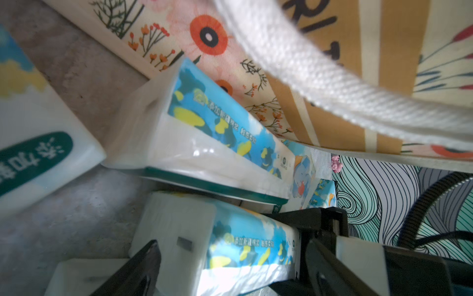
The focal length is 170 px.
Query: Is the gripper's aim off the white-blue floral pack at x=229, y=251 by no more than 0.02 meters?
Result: Yes.
